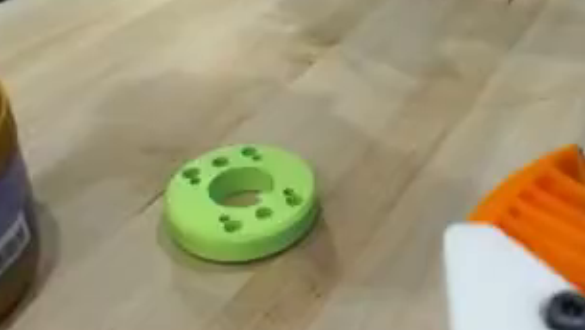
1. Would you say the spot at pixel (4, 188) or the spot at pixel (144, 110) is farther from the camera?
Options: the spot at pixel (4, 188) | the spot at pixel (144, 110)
the spot at pixel (144, 110)
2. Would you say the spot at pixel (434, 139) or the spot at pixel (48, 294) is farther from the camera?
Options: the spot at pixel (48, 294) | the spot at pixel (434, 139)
the spot at pixel (434, 139)
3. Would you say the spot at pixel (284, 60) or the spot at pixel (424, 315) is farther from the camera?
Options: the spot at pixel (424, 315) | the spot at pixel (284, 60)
the spot at pixel (284, 60)
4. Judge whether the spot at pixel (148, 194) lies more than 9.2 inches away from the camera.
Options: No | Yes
Yes
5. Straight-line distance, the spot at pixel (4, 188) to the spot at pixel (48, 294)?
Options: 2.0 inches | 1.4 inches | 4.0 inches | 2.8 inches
2.8 inches
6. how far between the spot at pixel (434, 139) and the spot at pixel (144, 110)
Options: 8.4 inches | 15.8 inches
8.4 inches
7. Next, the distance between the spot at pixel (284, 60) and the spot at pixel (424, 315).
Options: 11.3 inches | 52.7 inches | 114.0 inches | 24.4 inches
11.3 inches
